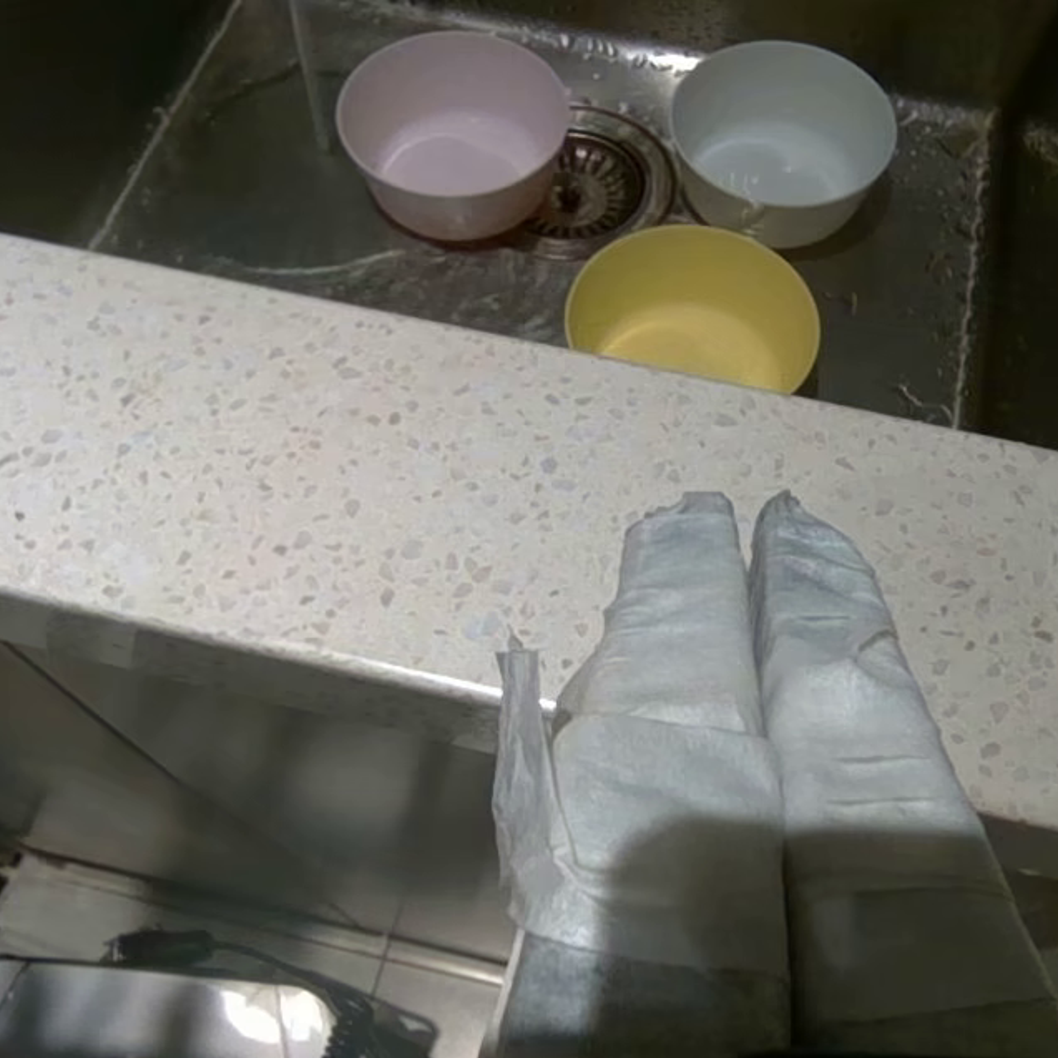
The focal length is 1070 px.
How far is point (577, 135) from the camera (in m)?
0.629
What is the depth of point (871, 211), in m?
0.612
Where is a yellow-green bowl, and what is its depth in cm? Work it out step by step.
Location: (693, 304)
Endpoints: (579, 275), (819, 325)
Size in pixels = sqrt((819 - 579)^2 + (325 - 275)^2) = 245 px
Physical size: about 12.3 cm
Depth = focal length * physical size / size in pixels = 1070 * 12.3 / 245 = 53.7 cm
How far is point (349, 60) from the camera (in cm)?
65.6
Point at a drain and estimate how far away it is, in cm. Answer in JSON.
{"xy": [612, 188], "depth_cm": 61.7}
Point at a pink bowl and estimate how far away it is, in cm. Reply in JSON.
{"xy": [450, 105], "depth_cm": 60.7}
